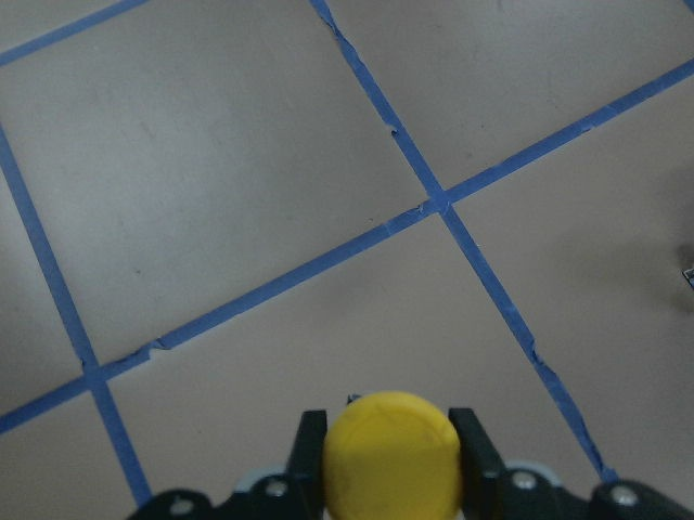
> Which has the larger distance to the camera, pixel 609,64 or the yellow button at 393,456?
pixel 609,64
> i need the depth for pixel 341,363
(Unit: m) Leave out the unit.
0.305
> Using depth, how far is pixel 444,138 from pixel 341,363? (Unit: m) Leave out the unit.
0.164
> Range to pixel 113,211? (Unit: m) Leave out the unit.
0.328
